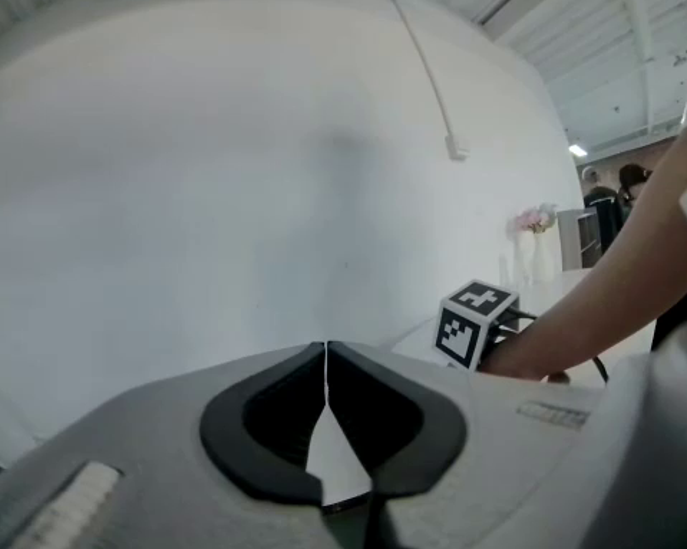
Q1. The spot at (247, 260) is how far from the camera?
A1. Roughly 50.1 cm

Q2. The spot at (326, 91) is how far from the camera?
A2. Roughly 52.5 cm

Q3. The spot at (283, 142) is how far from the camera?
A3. Roughly 50.1 cm

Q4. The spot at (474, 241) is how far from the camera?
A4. Roughly 76.7 cm

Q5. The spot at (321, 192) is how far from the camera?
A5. Roughly 55.1 cm

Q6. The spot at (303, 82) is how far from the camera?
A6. Roughly 49.7 cm

